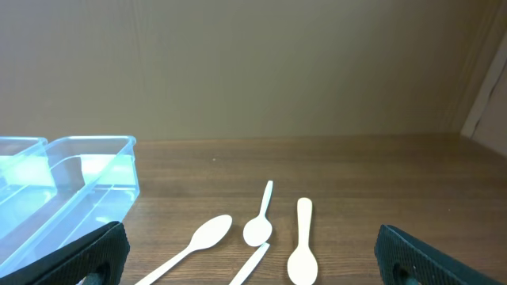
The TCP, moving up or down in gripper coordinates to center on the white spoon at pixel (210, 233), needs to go 18.4 cm down.
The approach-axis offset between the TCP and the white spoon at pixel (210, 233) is 19.1 cm.
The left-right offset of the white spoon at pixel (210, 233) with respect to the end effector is 5.6 cm left.
